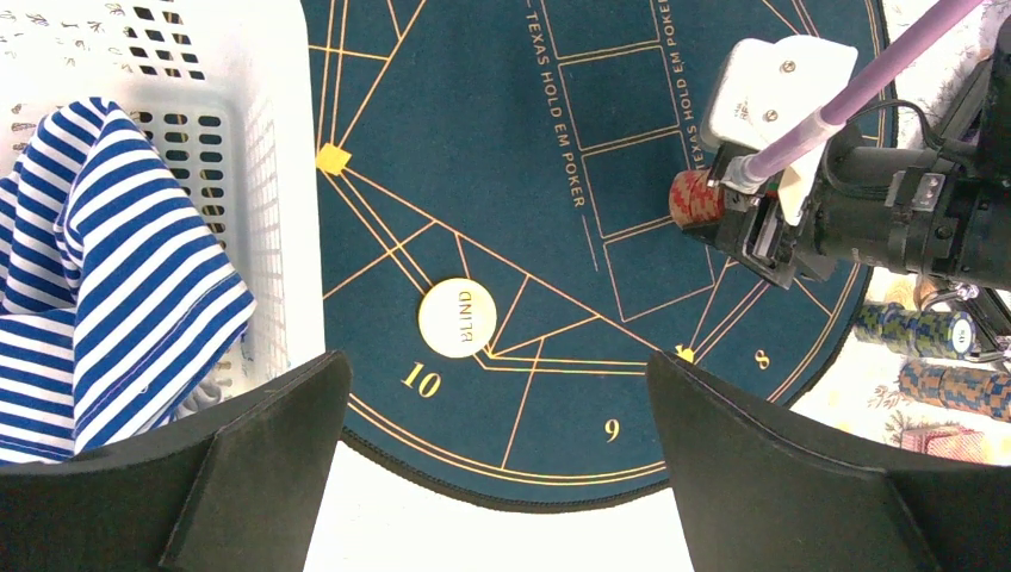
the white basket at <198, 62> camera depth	246 millimeters.
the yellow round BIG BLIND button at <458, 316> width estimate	50 millimeters.
